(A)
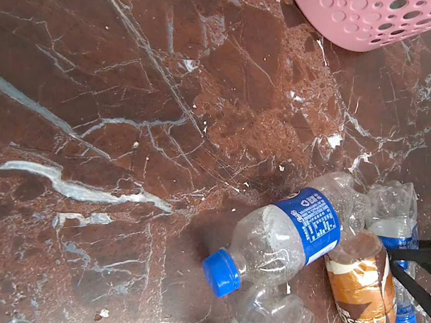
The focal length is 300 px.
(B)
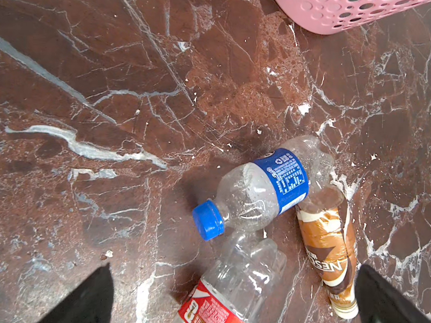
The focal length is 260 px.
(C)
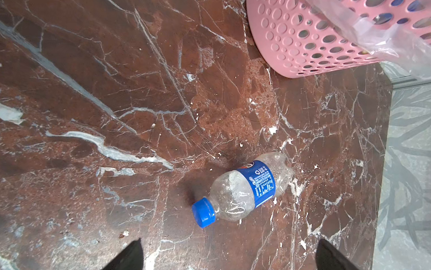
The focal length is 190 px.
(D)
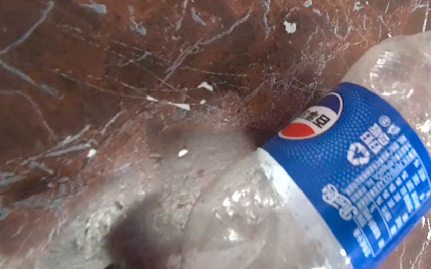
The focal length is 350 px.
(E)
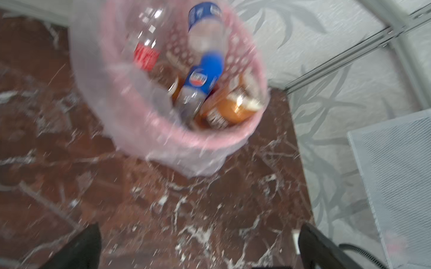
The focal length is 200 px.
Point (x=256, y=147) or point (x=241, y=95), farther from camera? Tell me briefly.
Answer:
Farther: point (x=256, y=147)
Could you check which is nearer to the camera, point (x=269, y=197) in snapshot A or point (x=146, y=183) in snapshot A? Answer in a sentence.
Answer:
Point (x=146, y=183) in snapshot A is closer to the camera.
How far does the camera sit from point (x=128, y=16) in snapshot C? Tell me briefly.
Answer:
23.1cm or so.
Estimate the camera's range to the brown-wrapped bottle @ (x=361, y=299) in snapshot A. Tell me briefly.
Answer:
Estimated at 25.8cm.
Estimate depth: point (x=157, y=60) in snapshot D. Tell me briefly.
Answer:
About 12.8cm.
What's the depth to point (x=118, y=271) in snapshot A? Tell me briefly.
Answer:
Depth: 23.3cm.
